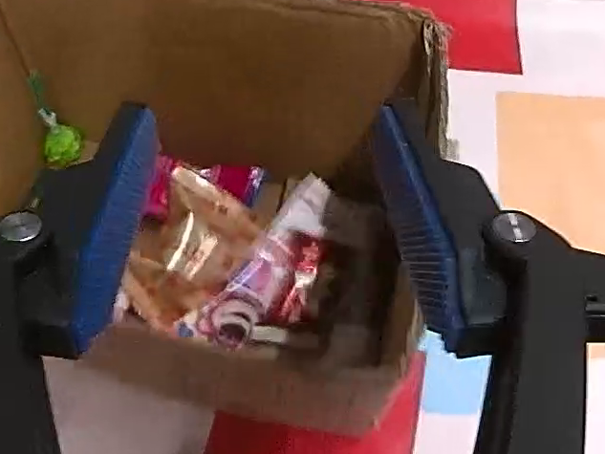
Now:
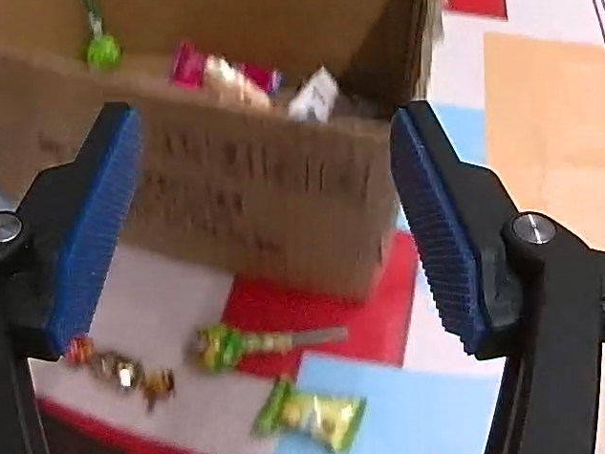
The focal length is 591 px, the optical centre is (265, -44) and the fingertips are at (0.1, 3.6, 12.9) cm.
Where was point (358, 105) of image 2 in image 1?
[354, 209]
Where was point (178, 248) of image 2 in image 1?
[155, 379]
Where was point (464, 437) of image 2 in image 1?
out of view
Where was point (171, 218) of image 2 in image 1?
[147, 344]
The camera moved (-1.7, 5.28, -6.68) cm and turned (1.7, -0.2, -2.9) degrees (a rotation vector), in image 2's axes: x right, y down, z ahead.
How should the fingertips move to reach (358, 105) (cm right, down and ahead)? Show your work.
Same point in image 1: (354, 209)
Lens distortion: too large to triangulate
Depth: about 36.6 cm
Right of the camera: about 6.0 cm
Down from the camera: about 9.6 cm
Offset = (right, down, depth) - fingertips = (6.0, 9.6, 36.6) - (0.1, 3.6, 12.9) = (5.9, 6.0, 23.7) cm
Is that point where the fingertips would close? no
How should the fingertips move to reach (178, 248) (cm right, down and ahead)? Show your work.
Same point in image 1: (155, 379)
Lens distortion: too large to triangulate
Depth: about 27.8 cm
Right of the camera: about -4.5 cm
Down from the camera: about 15.2 cm
Offset = (right, down, depth) - fingertips = (-4.5, 15.2, 27.8) - (0.1, 3.6, 12.9) = (-4.6, 11.6, 14.9) cm
Is that point where the fingertips would close? no
